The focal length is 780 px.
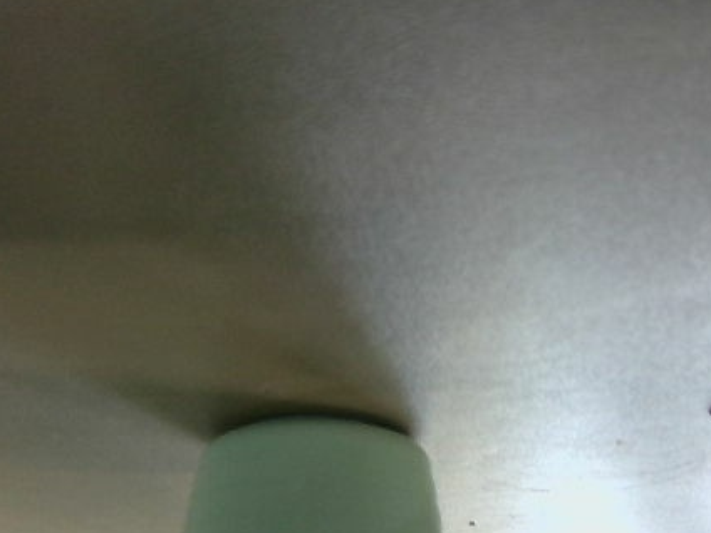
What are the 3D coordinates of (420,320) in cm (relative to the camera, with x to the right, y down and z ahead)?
(1.1, 0.9, 13.2)

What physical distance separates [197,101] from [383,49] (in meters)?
0.022

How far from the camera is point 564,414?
171 mm

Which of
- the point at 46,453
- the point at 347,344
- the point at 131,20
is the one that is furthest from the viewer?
the point at 46,453

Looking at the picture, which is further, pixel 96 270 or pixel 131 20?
pixel 96 270

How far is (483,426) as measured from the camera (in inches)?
7.11

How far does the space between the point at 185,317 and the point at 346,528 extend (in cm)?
5.3

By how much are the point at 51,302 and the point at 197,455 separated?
0.089 m

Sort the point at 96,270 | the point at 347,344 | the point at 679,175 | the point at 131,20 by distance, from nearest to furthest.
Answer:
1. the point at 131,20
2. the point at 679,175
3. the point at 96,270
4. the point at 347,344

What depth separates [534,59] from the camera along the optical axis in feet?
0.259

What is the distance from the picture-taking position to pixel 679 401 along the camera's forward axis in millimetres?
164

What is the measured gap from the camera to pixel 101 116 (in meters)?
0.087

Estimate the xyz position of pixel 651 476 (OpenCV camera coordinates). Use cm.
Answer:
(8.2, 5.8, 21.6)

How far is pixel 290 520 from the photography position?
0.488 feet

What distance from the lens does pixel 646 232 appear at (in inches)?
4.21

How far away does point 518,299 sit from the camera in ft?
0.407

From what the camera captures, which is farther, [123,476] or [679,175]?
[123,476]

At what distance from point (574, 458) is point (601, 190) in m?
0.121

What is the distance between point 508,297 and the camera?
0.124 metres

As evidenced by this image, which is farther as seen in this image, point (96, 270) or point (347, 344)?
point (347, 344)

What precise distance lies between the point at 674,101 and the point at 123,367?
0.366 feet

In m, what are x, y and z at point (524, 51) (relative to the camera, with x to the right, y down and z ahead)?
(0.017, -0.022, 0.078)

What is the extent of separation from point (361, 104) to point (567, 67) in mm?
22
